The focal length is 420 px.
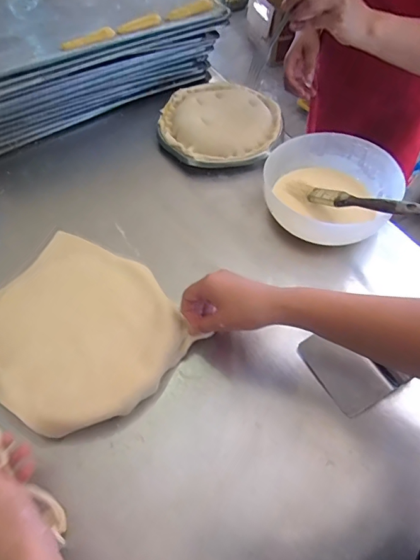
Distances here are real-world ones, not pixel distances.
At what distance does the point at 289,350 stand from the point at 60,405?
25.8 cm

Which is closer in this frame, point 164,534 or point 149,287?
point 164,534

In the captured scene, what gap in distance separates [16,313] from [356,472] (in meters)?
0.397

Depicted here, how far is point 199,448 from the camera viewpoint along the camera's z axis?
17.21 inches

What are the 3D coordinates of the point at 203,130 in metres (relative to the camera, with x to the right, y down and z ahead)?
(-0.011, -0.241, 0.680)

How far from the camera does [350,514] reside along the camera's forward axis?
402 millimetres

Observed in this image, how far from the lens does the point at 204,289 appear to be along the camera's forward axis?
0.450 meters

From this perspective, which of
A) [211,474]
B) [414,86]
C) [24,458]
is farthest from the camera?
[414,86]

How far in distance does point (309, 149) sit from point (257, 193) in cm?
11.0

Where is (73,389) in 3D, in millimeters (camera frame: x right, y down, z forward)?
(-140, 112, 433)

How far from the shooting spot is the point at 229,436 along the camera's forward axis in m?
0.443

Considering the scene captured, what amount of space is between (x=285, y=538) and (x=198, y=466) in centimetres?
10.4

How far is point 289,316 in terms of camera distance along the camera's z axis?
404mm

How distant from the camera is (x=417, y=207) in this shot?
498mm

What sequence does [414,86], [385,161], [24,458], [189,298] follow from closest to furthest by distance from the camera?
[24,458] → [189,298] → [385,161] → [414,86]

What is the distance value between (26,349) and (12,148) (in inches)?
16.25

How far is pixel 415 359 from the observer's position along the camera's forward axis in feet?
1.201

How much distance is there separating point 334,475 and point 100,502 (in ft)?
0.756

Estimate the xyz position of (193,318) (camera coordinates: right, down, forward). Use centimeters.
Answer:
(-1.9, 4.4, 47.3)

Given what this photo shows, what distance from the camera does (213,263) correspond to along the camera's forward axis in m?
0.558

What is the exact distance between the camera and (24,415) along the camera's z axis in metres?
0.415

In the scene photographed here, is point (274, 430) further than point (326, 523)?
Yes

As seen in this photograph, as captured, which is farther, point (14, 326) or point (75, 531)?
point (14, 326)
